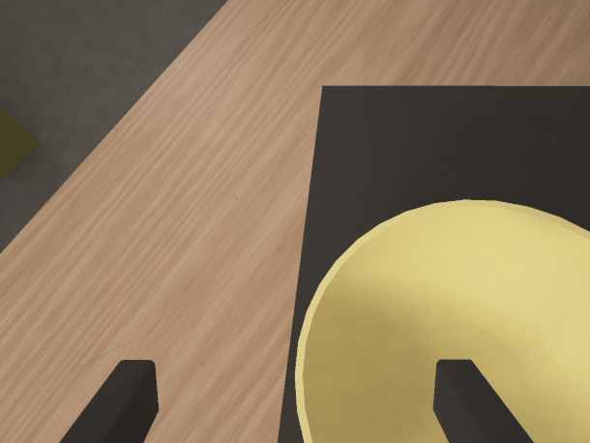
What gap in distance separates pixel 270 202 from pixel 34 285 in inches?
5.84

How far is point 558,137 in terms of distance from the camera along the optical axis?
237mm

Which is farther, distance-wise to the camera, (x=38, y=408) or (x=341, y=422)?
(x=38, y=408)

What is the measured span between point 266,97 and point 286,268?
0.117 m

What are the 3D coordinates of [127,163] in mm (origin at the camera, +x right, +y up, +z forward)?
(-108, 37, 275)

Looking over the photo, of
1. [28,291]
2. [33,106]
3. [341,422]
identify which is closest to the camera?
[341,422]

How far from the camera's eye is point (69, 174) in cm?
139.6

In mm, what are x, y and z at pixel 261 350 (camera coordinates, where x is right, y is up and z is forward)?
(-17, -66, 218)

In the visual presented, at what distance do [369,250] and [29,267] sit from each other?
20.7 cm

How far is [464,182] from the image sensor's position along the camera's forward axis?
0.772ft

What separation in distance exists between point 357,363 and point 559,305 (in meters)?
0.092

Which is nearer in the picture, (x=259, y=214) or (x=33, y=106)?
(x=259, y=214)

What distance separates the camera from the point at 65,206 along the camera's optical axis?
0.883 ft

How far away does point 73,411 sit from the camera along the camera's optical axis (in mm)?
220

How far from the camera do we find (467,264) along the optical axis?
0.654 feet

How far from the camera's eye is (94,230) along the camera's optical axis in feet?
0.851

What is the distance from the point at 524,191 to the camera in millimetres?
228
